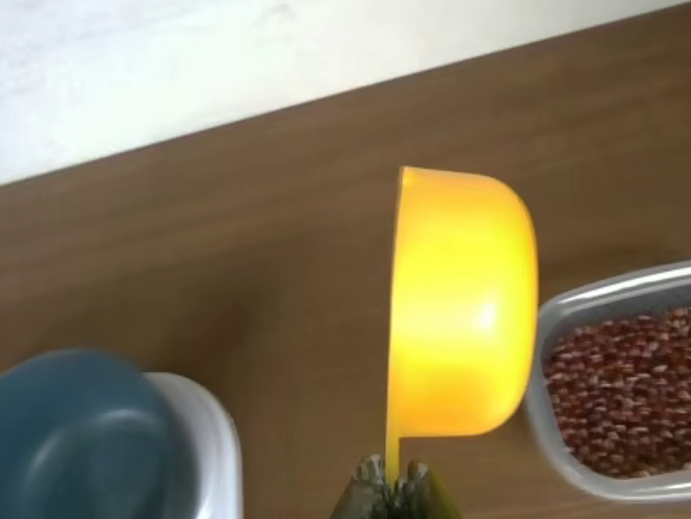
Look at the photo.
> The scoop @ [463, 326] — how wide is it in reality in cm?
Just about 2.7 cm.
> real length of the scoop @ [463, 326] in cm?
Around 5.3 cm long.
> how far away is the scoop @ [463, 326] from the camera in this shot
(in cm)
Around 9.9 cm.
